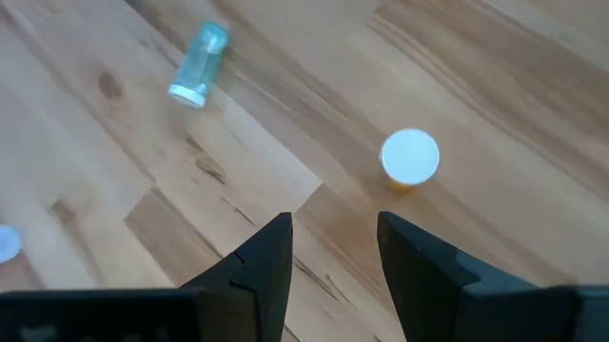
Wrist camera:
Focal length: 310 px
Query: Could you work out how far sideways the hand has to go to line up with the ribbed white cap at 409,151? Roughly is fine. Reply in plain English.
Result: It comes to 3 centimetres to the right.
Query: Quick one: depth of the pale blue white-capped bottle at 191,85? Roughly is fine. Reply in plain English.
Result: About 22 centimetres.
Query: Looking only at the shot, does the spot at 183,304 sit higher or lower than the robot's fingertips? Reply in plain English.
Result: The spot at 183,304 is lower in the shot.
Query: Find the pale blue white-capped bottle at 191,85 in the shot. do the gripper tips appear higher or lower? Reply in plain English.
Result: The gripper tips are lower in the shot.
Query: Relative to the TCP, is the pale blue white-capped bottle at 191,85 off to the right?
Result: No.
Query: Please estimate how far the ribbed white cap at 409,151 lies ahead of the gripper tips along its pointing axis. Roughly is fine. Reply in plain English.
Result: Around 4 centimetres forward.
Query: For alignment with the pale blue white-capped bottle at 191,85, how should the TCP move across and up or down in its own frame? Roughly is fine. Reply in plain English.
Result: Move 10 centimetres to the left and 4 centimetres up.
